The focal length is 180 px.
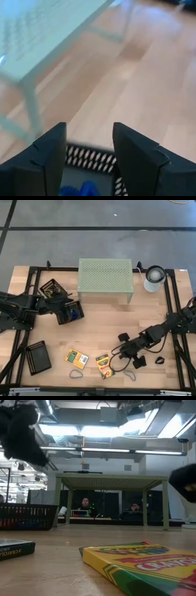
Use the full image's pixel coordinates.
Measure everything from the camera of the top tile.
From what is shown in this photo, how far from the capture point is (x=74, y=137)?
0.27 meters

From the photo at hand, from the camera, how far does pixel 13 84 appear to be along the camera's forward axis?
0.443ft

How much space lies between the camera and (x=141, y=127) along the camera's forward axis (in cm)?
29.7

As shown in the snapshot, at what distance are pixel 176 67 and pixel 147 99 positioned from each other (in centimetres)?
11.9

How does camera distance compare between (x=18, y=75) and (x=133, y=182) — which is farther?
(x=18, y=75)

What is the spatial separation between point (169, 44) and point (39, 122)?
369mm

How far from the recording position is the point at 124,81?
1.157 ft

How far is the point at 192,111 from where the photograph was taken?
33.1cm

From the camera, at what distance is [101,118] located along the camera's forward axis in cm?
29.6

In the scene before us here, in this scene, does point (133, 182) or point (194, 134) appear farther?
point (194, 134)

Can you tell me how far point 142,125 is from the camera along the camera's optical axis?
0.981 feet

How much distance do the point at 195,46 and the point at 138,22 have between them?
0.15 metres

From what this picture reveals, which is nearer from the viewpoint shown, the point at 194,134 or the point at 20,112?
the point at 20,112

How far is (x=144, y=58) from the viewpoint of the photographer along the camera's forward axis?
400 millimetres

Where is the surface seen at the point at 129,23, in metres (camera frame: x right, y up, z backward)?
(0.080, 0.197, -0.480)

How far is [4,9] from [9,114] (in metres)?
0.16

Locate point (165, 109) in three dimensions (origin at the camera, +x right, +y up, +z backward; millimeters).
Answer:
(116, -20, -326)
